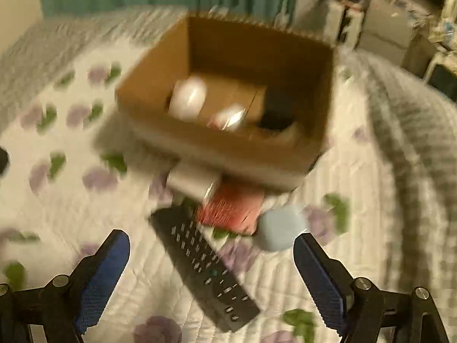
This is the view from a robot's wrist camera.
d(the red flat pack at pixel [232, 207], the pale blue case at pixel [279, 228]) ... 6 cm.
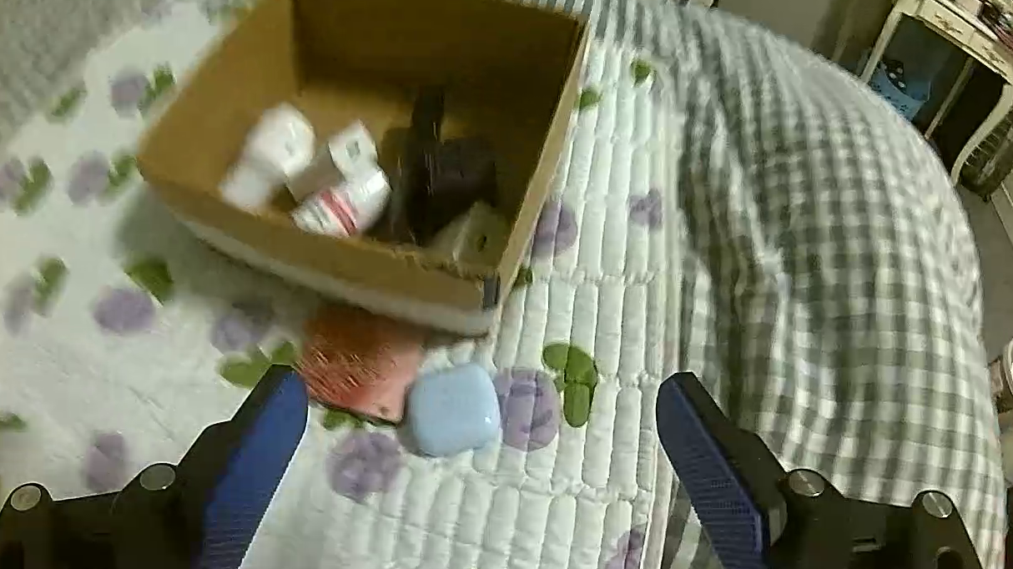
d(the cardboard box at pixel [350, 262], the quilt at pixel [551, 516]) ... 16 cm.
